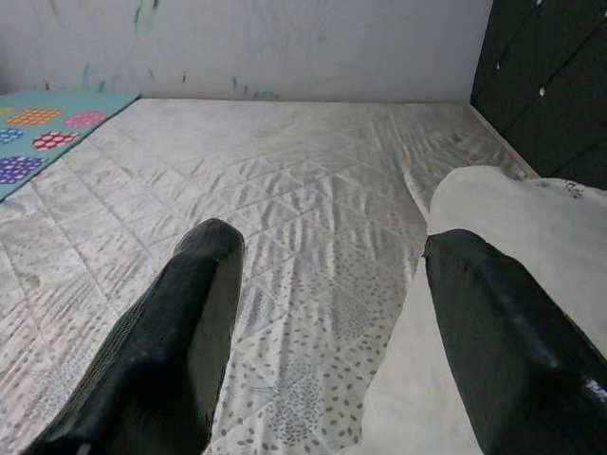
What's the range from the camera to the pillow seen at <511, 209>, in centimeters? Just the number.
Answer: 56.6
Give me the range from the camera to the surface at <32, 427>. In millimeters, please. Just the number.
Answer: 464
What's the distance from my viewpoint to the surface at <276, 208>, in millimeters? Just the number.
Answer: 840
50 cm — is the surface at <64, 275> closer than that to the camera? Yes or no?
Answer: No
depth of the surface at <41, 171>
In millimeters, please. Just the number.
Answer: 988
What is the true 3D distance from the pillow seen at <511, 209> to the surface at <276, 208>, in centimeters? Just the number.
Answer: 45.5
